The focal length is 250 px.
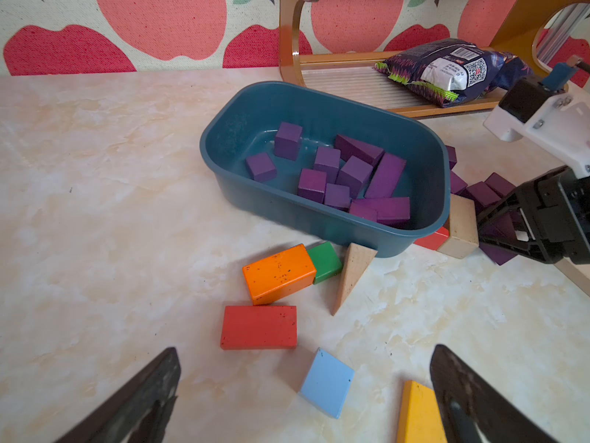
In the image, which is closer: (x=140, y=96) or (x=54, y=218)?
(x=54, y=218)

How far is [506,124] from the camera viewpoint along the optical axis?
200 millimetres

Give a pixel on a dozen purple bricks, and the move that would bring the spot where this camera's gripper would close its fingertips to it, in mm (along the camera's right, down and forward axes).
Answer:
(354,174), offset (66, -99, 185)

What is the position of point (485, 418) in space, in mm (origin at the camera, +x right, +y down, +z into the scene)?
(52, 50, 66)

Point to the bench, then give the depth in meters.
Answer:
[66,191], 0.278 meters

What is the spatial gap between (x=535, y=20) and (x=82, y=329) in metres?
0.771

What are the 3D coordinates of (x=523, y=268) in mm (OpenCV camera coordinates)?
(251, 48, 265)

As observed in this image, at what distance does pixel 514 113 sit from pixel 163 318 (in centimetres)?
33.2

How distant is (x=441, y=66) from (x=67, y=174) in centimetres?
51.6

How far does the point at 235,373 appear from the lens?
198 millimetres

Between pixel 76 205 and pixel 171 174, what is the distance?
97 mm

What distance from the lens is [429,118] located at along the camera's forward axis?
1.334 feet

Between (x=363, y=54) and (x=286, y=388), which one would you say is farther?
(x=363, y=54)

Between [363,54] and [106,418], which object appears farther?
[363,54]

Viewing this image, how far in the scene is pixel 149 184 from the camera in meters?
0.292

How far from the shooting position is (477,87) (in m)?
0.357

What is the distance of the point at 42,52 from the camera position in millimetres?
401

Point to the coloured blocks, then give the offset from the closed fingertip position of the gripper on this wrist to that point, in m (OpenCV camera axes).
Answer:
(278, 274), offset (-0.017, -0.006, 0.118)

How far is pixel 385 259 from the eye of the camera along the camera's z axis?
25.9 centimetres

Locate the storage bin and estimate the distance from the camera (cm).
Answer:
(290,210), 23.4 cm

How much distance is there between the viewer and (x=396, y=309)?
0.762ft
